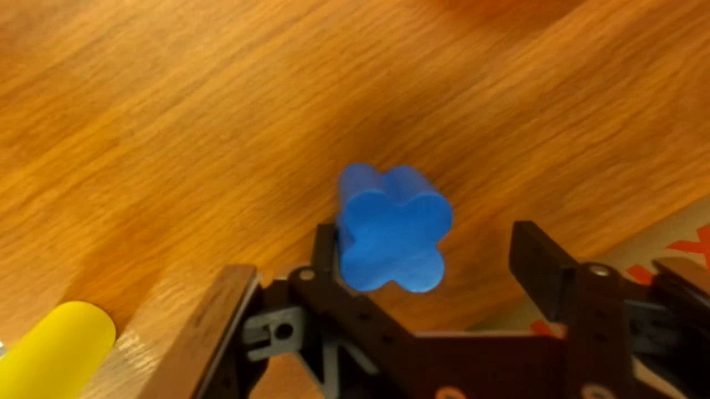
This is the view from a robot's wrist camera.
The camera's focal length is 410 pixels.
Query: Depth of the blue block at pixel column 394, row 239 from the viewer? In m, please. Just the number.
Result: 0.140
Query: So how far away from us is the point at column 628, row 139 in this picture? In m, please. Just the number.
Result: 0.171
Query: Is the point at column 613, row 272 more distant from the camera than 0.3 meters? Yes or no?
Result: No
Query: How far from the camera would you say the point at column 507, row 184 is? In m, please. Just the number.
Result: 0.174
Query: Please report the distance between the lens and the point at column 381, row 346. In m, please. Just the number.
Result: 0.084
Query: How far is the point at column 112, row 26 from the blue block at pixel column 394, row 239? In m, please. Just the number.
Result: 0.127
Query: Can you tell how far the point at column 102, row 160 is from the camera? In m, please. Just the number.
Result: 0.163
